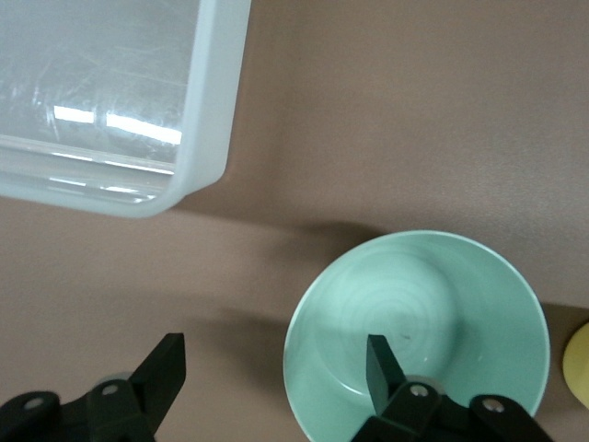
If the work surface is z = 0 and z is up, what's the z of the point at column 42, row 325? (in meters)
0.000 meters

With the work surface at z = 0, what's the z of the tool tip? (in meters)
0.038 meters

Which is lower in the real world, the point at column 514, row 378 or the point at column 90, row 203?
the point at column 514, row 378

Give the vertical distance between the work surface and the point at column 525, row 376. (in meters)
0.039 meters

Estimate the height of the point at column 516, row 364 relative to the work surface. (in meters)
0.035 meters

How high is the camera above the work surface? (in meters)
0.194 meters

